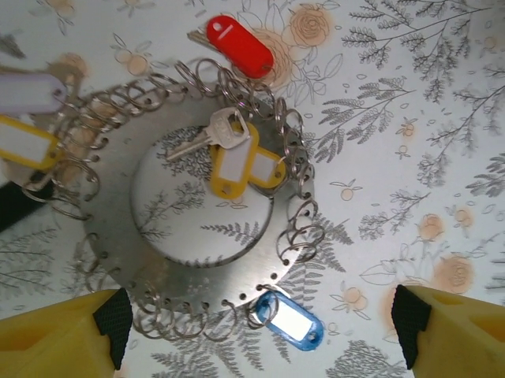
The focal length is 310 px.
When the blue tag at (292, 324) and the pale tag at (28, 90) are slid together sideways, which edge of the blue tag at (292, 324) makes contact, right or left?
left

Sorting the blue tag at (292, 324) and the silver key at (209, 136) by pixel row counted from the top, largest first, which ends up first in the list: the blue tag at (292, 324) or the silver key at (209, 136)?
the blue tag

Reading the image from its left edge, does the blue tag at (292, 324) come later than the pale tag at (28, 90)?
yes

